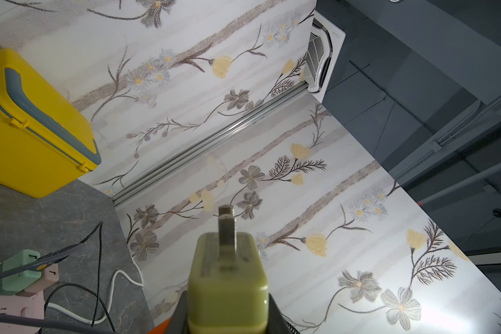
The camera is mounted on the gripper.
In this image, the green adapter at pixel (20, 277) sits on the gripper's left.
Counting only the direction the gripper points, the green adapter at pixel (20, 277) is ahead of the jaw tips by 144 millimetres.
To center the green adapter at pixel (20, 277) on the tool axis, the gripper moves 271 millimetres left and 154 millimetres down.
